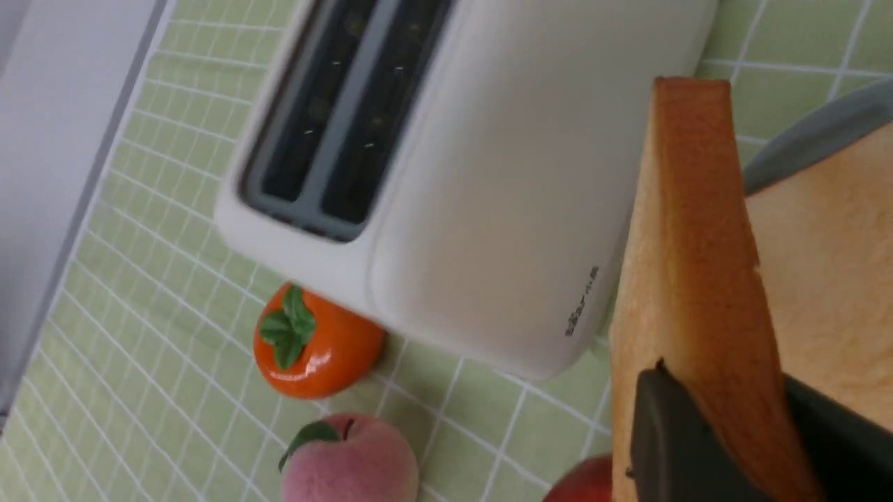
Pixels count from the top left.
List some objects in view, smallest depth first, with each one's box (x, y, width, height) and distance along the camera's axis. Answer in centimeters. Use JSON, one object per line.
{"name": "white toaster", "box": [216, 0, 500, 379], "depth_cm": 21.7}
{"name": "gray plate", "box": [744, 79, 149, 116], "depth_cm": 28.4}
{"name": "red apple", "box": [280, 414, 139, 88], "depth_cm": 33.6}
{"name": "orange persimmon", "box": [253, 282, 132, 118], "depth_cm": 39.1}

